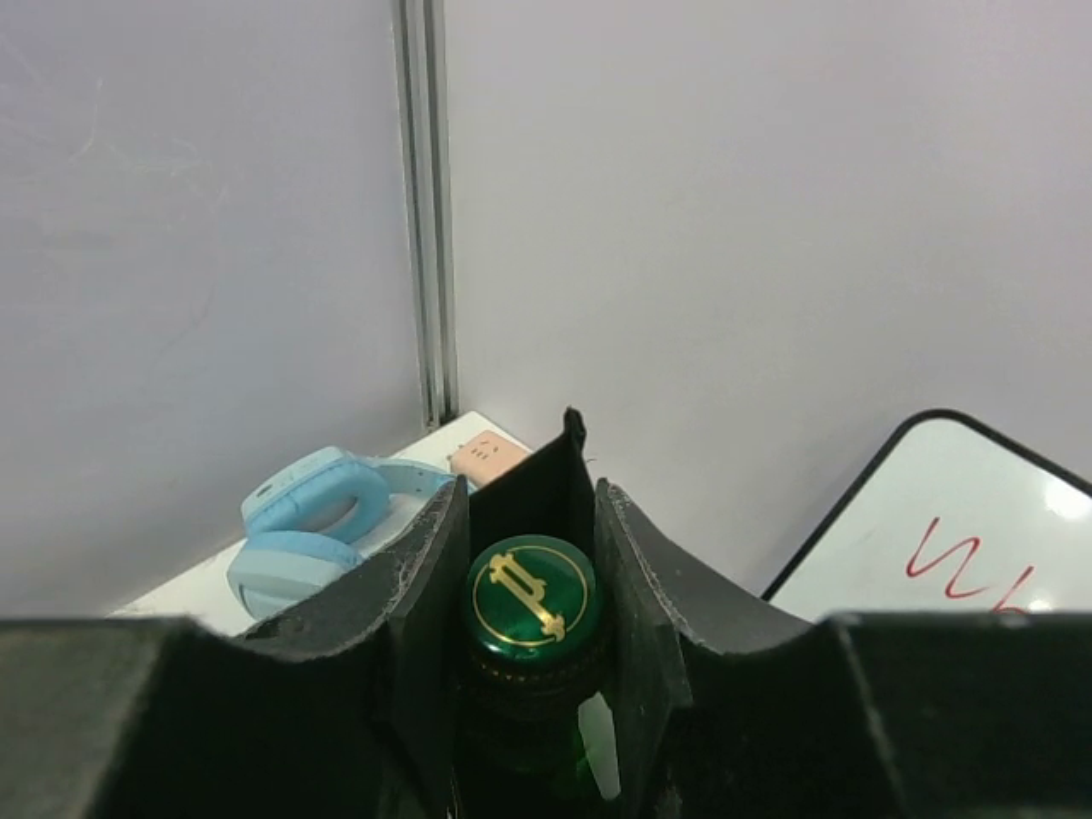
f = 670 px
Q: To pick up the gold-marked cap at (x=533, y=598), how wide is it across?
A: About 2.4 centimeters
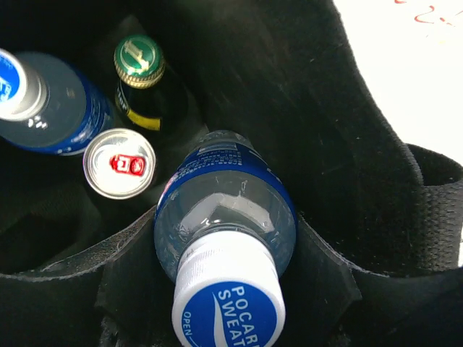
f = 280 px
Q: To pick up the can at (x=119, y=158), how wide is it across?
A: About 5.2 centimeters
